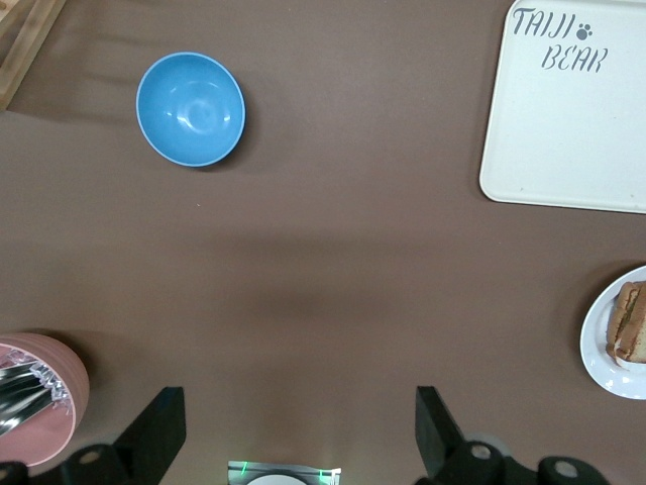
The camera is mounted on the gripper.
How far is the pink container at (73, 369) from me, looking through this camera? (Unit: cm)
56.1cm
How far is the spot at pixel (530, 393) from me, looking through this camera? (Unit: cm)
63.4cm
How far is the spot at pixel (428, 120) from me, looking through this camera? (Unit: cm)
53.5cm
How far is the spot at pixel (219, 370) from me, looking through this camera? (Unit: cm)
62.7cm
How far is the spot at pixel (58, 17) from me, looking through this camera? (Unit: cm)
50.8cm
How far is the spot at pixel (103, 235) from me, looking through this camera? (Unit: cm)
57.6cm
